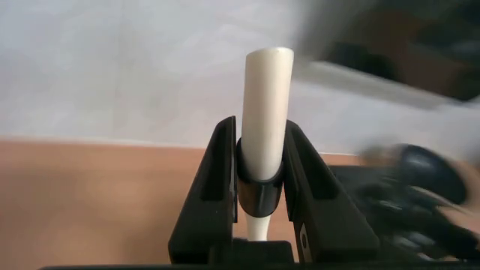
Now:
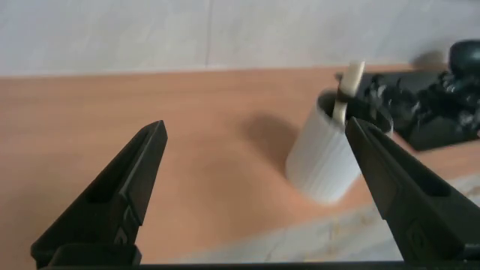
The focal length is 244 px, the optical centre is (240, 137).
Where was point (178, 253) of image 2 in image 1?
out of view
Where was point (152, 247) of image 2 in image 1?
out of view
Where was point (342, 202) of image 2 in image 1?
out of view
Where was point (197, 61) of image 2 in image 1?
[111, 123]
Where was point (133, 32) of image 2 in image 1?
[18, 78]
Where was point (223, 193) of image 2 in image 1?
out of view
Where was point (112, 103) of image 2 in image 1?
out of view
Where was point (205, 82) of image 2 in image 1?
[109, 152]
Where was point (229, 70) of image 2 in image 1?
[151, 138]
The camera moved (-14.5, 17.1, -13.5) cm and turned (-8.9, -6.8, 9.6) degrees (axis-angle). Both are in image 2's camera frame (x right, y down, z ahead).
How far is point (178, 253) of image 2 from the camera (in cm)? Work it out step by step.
Match in image 1: out of view, so can't triangulate
Depth by eye ≈ 41.4 cm
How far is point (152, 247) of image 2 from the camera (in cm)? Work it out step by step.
Match in image 1: out of view, so can't triangulate
Depth by eye ≈ 40.9 cm
